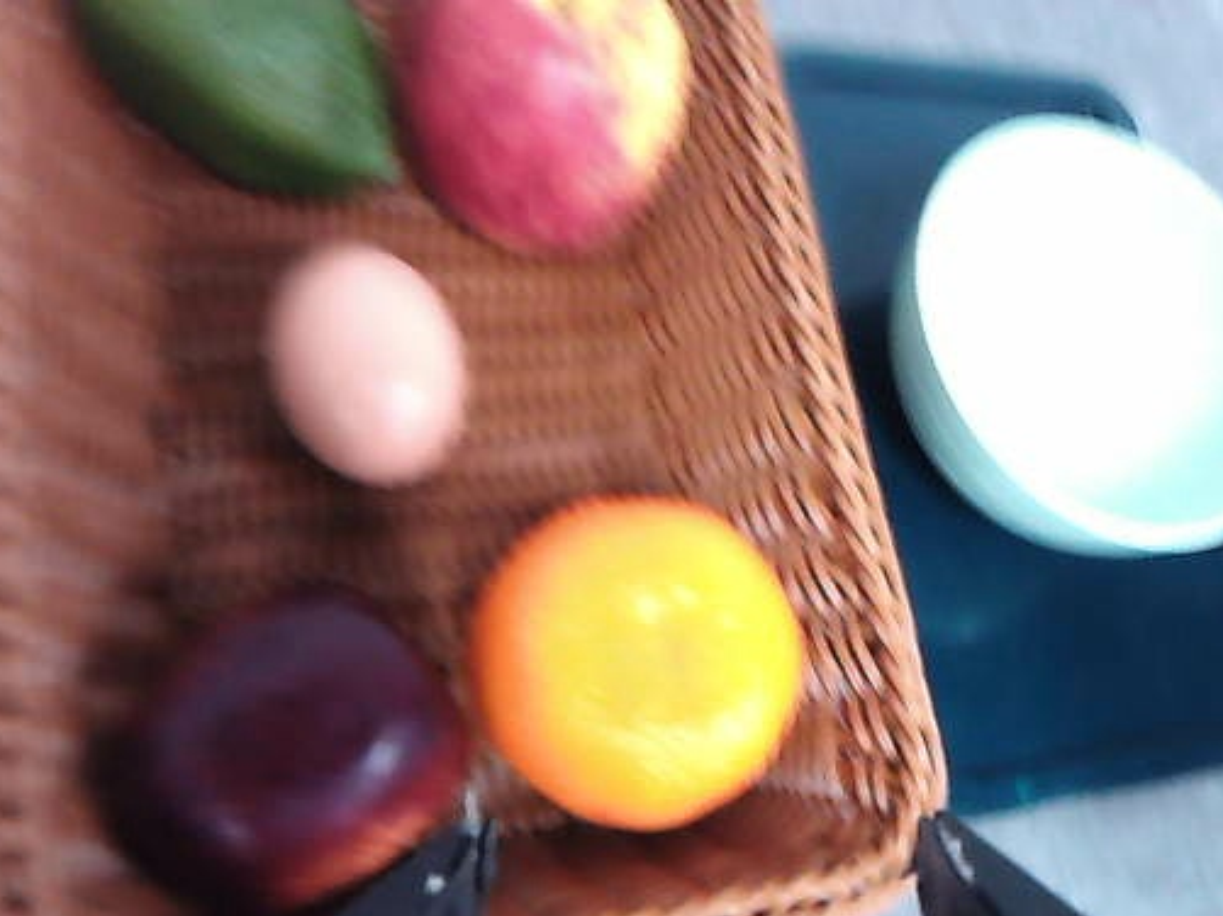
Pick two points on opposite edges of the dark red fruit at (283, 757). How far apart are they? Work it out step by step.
Real size: about 6.4 cm
Edges: (147, 864), (416, 655)
Size in the image = sqrt((416 - 147)^2 + (864 - 655)^2) = 341 px
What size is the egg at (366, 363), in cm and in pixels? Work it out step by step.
Real size: about 5.9 cm
Edges: (366, 244), (366, 483)
Size in the image = 483 - 244 = 239 px
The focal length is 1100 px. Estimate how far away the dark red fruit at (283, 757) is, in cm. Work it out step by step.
Distance from the camera = focal length * real size / size in the image = 1100 * 6.4 / 341 = 20.6 cm
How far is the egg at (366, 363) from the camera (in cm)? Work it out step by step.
Distance from the camera = focal length * real size / size in the image = 1100 * 5.9 / 239 = 27.2 cm
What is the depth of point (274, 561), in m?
0.275
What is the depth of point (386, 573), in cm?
28.5
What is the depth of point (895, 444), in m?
0.365
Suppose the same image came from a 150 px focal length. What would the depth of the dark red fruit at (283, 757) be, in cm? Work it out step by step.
Distance from the camera = focal length * real size / size in the image = 150 * 6.4 / 341 = 2.8 cm
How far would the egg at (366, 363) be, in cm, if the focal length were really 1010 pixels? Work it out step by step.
Distance from the camera = focal length * real size / size in the image = 1010 * 5.9 / 239 = 24.9 cm
